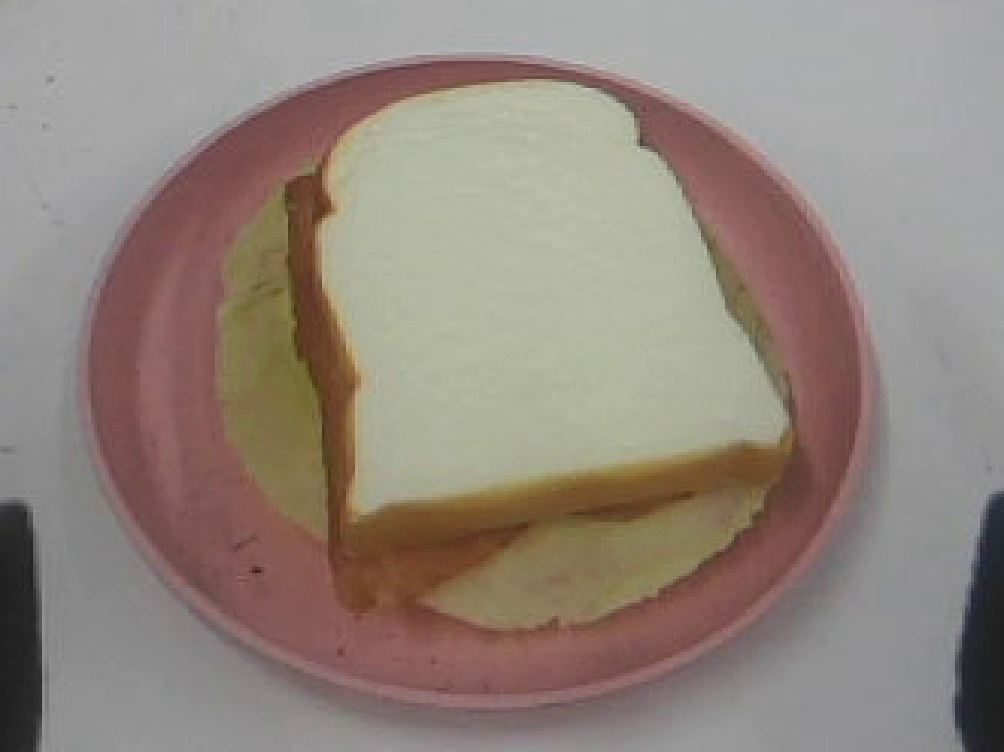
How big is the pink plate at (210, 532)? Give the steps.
Actual size: about 20.4 cm
Edge pixels: (83, 382), (872, 382)
Size in pixels = 872 - 83 = 789 px
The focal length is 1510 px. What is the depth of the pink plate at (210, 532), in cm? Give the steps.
Distance from the camera = focal length * actual size / size in pixels = 1510 * 20.4 / 789 = 39.0 cm
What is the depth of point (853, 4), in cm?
53.2
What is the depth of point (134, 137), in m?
0.48
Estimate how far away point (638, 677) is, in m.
0.34
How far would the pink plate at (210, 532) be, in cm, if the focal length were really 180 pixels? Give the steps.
Distance from the camera = focal length * actual size / size in pixels = 180 * 20.4 / 789 = 4.7 cm
